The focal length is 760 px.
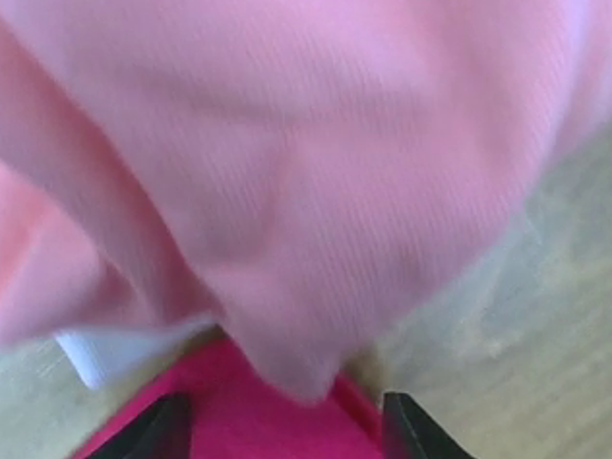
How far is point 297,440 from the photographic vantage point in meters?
0.15

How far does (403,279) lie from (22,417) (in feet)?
0.34

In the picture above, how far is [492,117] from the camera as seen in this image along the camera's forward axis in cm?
7.1

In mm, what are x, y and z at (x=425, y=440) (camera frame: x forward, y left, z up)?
(114, -18, -32)

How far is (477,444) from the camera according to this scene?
162mm

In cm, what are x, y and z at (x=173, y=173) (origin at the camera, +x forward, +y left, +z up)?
(6.7, 1.2, 0.5)

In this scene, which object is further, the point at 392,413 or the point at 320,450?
the point at 320,450

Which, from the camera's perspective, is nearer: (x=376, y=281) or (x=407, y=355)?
(x=376, y=281)

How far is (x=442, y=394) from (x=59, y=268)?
0.316ft

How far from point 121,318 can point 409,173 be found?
0.126 feet

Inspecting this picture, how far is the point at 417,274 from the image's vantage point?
2.95 inches

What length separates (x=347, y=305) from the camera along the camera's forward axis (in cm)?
7.4

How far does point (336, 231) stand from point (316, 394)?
0.068 feet

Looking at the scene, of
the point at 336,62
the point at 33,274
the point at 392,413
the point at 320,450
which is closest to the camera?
the point at 336,62

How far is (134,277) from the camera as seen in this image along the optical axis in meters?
0.08

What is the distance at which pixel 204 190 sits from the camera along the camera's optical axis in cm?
6.8

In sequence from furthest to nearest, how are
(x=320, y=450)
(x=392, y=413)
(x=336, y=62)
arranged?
(x=320, y=450) > (x=392, y=413) > (x=336, y=62)

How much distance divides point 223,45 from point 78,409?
0.11m

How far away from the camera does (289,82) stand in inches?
2.58

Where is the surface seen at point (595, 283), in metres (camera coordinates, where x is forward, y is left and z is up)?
(0.155, -0.060, -0.011)

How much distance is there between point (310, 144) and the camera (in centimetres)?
6.8

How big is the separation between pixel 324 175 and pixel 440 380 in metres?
0.10

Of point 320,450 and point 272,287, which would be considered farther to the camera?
point 320,450
